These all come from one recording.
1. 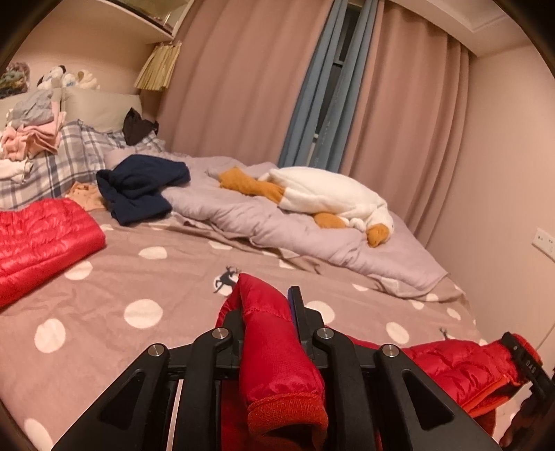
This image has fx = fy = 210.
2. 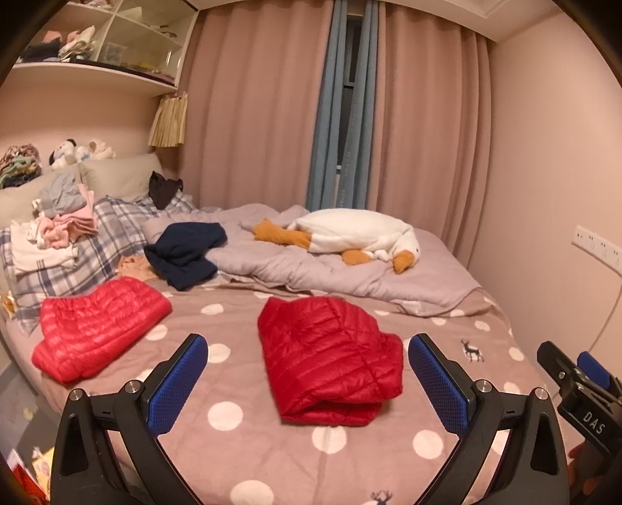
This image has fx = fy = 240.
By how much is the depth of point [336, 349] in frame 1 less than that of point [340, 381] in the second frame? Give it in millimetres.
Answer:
285 millimeters
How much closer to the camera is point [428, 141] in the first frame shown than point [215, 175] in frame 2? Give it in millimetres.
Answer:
442 millimeters
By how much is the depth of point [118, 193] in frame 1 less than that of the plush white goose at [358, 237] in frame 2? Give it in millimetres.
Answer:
412 millimeters
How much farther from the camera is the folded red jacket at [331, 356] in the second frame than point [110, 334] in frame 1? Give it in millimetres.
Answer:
183 millimeters
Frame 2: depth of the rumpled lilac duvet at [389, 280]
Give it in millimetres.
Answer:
830 millimeters
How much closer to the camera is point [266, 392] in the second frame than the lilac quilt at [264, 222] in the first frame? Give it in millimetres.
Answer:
166 millimeters
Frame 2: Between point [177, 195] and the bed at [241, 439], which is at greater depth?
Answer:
point [177, 195]
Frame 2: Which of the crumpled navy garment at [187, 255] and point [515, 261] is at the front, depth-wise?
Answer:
the crumpled navy garment at [187, 255]
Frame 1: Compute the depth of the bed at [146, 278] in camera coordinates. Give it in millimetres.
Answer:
357 millimeters
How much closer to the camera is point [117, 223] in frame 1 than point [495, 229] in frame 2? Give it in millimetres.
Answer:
734 millimeters
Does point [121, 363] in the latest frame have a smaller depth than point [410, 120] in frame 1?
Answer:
yes
